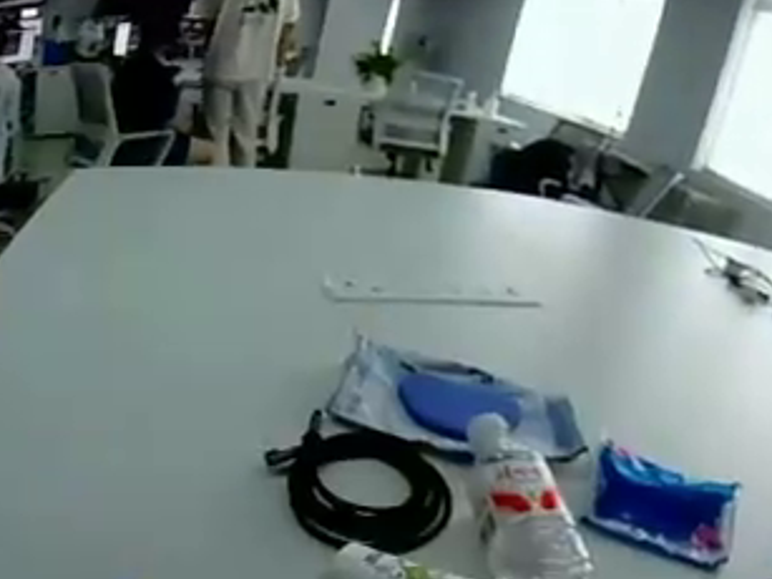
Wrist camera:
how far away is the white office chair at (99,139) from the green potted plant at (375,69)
205.1 cm
